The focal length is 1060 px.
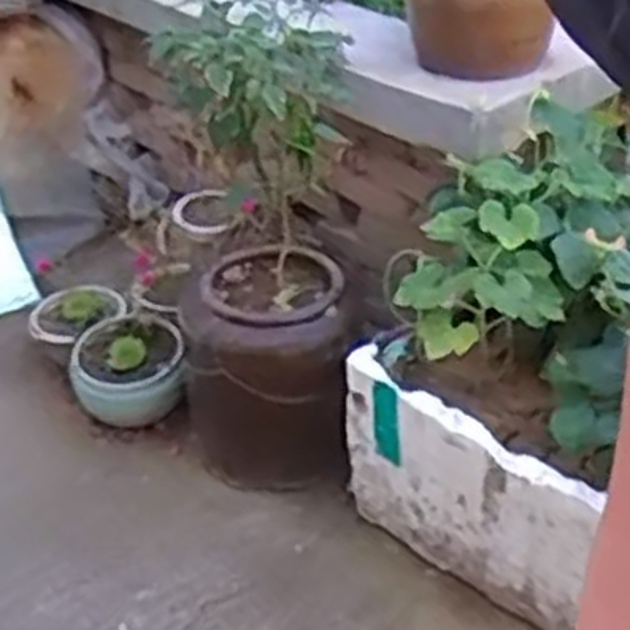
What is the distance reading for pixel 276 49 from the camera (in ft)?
4.451

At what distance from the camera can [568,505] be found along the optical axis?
1208 millimetres

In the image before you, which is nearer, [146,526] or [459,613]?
[459,613]

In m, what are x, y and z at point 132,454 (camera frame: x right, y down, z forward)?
(-0.276, 0.210, 1.629)

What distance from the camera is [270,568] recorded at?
4.833 ft

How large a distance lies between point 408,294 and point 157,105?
40.31 inches

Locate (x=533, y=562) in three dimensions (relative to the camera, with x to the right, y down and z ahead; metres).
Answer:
(0.268, 0.302, 1.311)

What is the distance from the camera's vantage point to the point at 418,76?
1671 mm

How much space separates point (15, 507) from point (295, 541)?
420 mm

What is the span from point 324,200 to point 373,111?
0.326 metres

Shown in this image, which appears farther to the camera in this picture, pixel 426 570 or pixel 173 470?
pixel 173 470

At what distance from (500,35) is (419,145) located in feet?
0.663

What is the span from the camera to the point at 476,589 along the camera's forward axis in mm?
1423

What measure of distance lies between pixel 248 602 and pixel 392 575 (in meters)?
0.197

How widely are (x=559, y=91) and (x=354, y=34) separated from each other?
0.323 metres

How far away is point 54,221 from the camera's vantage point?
82.43 inches

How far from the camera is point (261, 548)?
1.506m

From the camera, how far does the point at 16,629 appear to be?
1.407 m

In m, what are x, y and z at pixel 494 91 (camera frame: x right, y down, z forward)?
(0.250, -0.312, 1.467)

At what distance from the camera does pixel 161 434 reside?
65.34 inches
